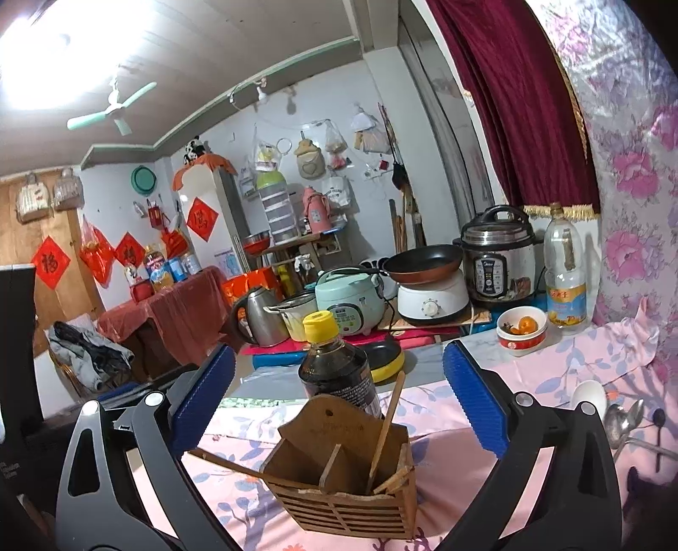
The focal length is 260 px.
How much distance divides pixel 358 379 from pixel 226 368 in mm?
167

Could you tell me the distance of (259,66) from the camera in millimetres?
1554

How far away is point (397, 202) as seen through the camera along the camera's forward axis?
2.183 meters

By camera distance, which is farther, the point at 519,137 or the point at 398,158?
the point at 398,158

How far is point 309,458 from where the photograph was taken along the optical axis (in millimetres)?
246

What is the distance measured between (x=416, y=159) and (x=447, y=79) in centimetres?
83.6

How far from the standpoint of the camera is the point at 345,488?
19.9 cm

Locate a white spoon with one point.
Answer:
(589, 396)

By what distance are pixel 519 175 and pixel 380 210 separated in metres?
1.602

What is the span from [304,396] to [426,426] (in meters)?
0.324

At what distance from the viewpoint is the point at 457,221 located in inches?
76.65

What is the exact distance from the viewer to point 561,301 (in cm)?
41.1

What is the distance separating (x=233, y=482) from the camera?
301 millimetres

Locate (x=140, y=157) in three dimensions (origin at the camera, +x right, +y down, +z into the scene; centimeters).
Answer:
(-221.6, -126.3, 207.1)

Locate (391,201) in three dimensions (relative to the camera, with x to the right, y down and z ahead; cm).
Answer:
(45.2, -60.5, 219.2)

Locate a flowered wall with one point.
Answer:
[635,169]

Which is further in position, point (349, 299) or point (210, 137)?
point (210, 137)

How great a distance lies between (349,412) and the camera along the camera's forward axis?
22.0cm

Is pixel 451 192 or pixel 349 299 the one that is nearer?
pixel 349 299
